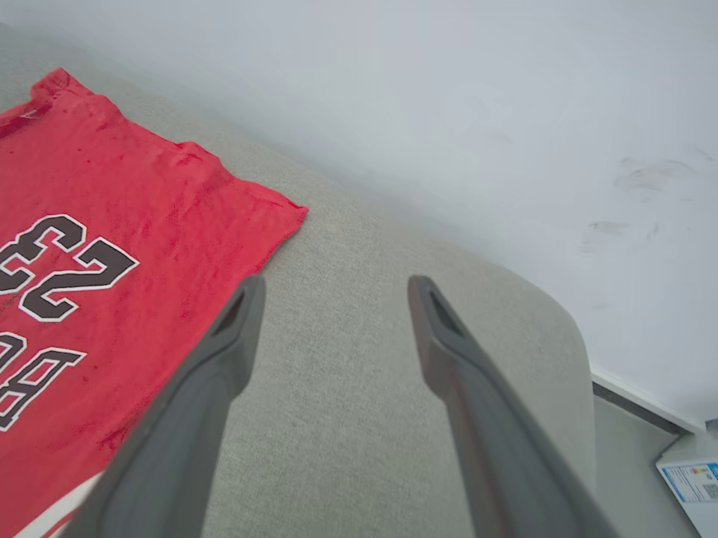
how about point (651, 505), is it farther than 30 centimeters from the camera yes
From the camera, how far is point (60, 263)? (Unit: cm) 27.9 centimeters
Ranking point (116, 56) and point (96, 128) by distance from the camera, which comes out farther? point (116, 56)
